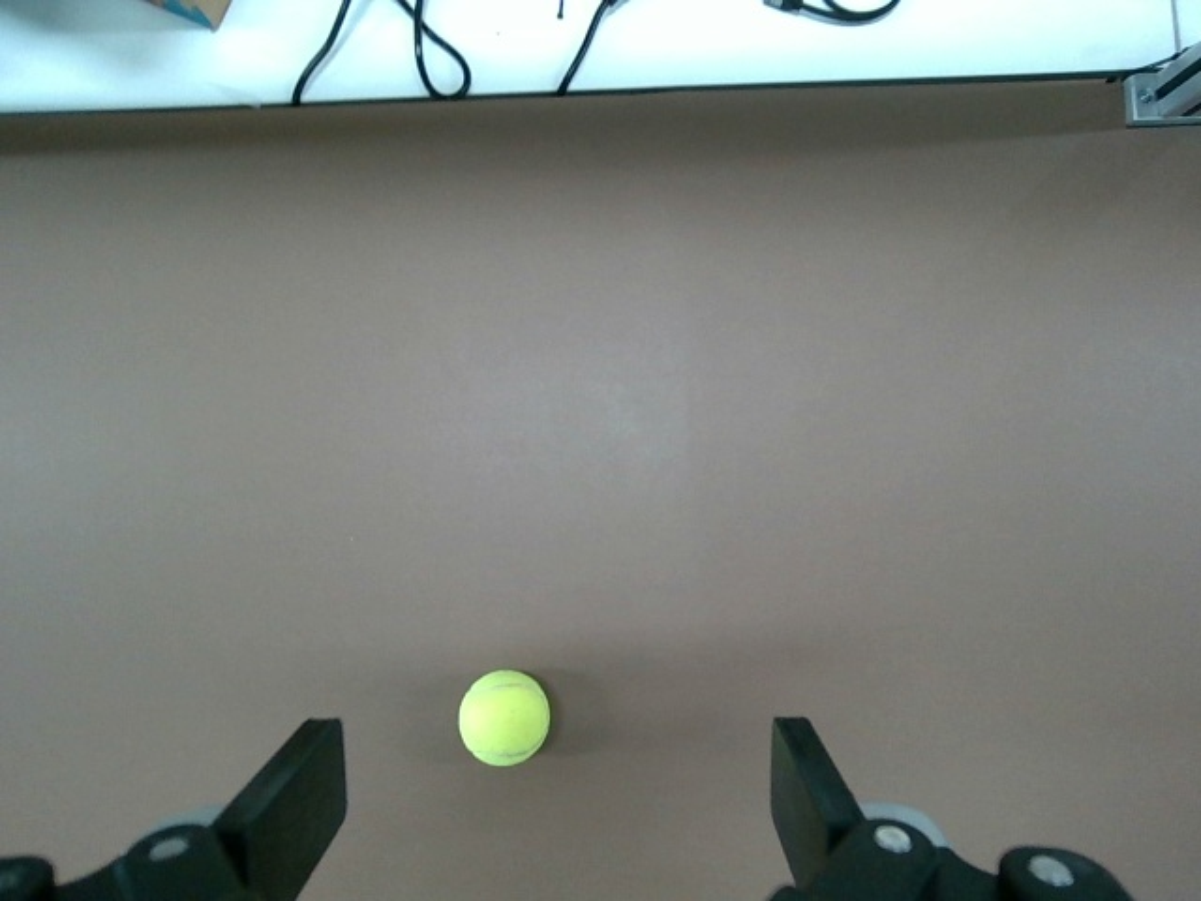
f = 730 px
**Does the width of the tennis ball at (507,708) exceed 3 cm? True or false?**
True.

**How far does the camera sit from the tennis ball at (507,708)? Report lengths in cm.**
50.8

